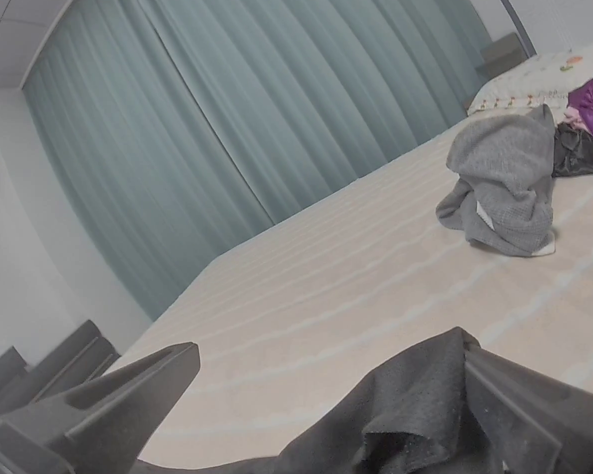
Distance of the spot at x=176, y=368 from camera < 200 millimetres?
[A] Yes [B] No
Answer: [A] Yes
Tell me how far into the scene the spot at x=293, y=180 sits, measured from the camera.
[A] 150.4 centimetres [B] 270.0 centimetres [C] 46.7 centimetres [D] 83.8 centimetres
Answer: [A] 150.4 centimetres
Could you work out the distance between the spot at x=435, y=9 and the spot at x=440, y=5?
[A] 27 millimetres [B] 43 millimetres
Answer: [B] 43 millimetres
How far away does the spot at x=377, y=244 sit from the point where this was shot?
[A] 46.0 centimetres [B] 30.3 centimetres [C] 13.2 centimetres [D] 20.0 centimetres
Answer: [A] 46.0 centimetres
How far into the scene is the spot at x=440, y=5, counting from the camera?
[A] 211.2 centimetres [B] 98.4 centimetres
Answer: [B] 98.4 centimetres
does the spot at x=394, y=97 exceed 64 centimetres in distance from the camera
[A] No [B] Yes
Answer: [B] Yes
